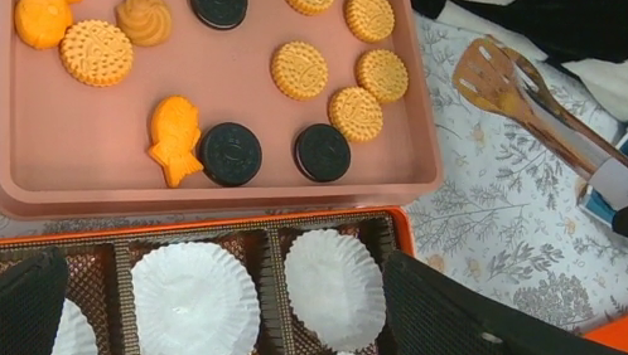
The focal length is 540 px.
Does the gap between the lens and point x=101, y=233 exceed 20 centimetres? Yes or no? yes
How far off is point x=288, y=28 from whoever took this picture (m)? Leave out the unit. 0.450
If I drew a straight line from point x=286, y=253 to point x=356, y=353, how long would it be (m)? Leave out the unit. 0.097
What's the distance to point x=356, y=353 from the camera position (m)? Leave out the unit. 0.423
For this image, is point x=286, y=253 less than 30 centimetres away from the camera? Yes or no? no
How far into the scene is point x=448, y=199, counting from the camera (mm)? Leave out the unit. 522
